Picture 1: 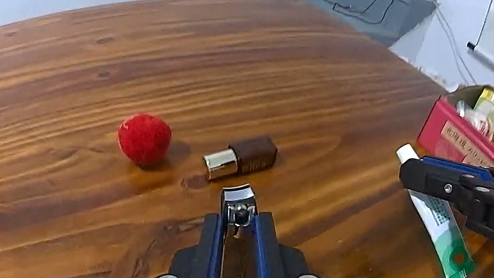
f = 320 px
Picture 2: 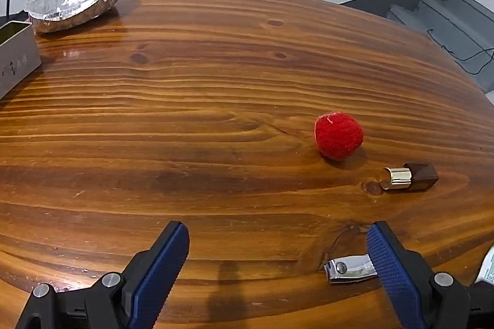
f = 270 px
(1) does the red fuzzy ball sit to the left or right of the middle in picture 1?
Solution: left
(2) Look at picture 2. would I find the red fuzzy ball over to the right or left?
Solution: right
